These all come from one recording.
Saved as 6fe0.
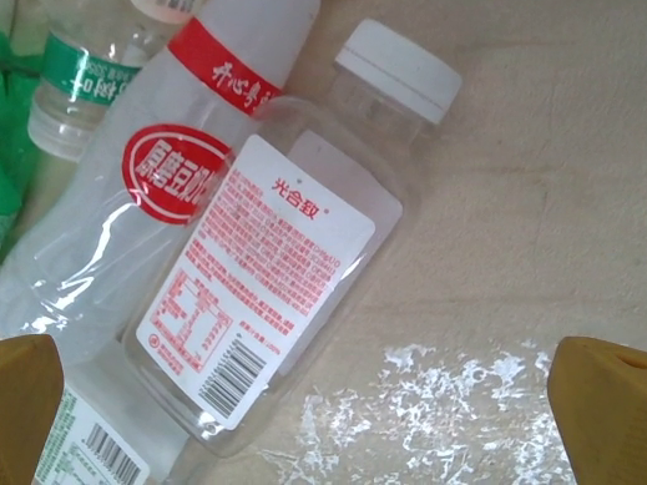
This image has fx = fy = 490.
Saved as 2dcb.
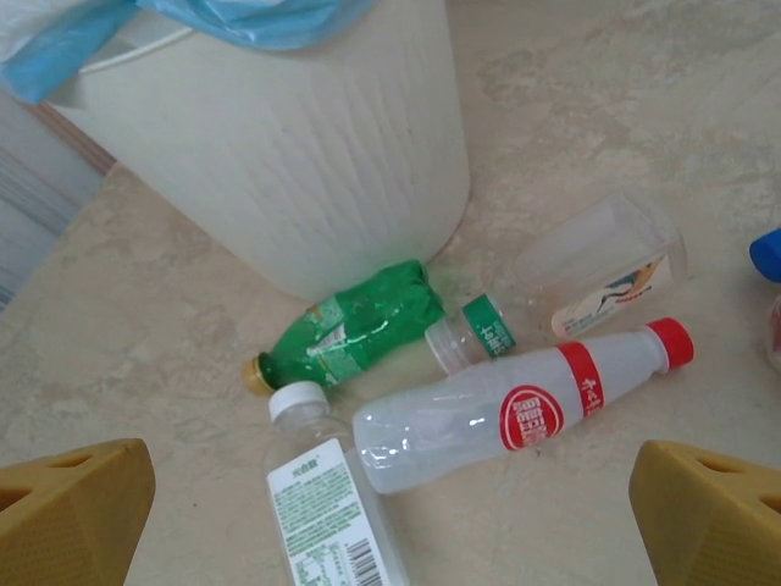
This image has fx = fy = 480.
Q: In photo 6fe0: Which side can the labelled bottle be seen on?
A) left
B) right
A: A)
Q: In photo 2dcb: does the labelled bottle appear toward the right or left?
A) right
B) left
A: A)
